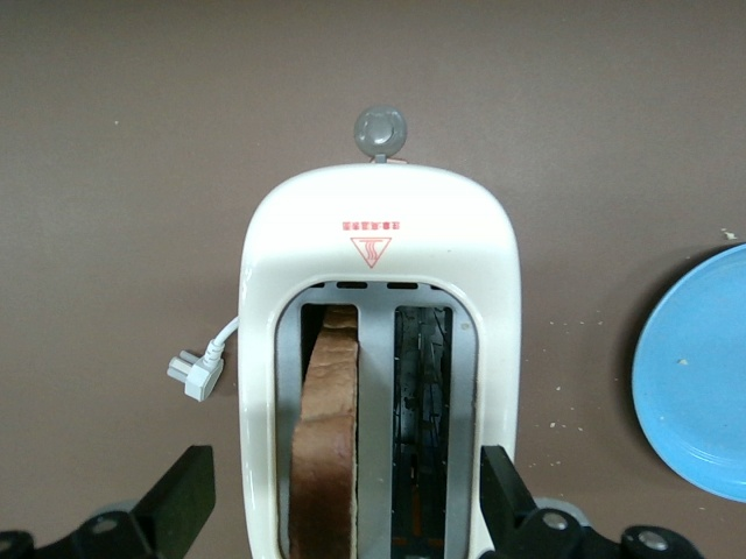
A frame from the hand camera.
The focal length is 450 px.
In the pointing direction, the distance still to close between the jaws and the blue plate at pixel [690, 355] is 18 cm.
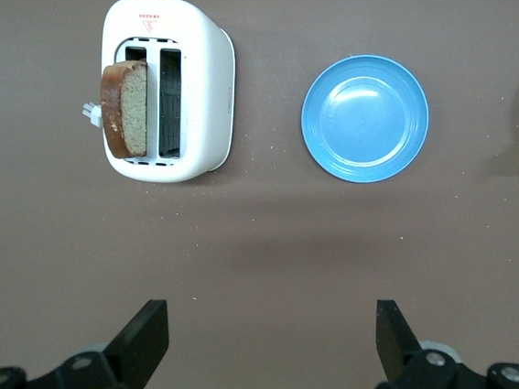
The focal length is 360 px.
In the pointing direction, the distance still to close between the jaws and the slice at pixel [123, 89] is 21 cm.
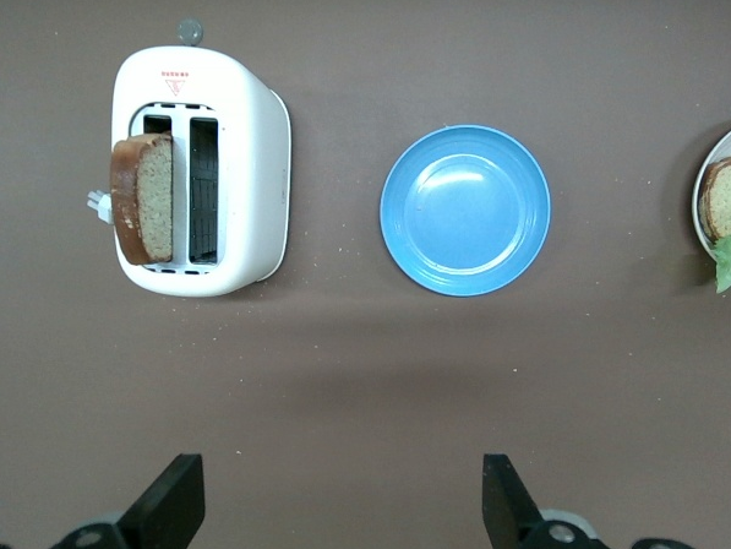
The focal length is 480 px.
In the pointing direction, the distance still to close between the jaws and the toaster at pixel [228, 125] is 27 cm.
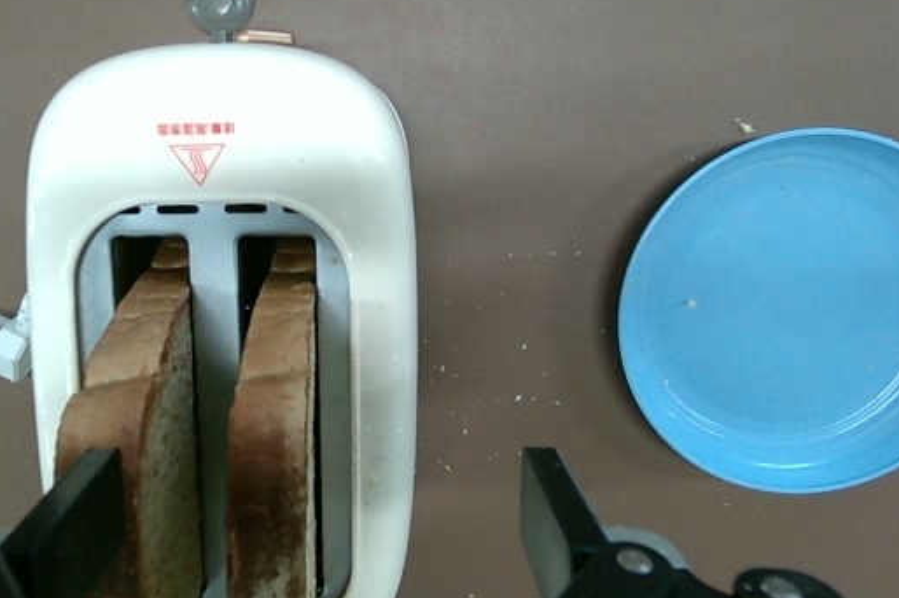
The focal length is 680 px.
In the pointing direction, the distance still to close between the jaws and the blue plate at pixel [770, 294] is 21 cm.
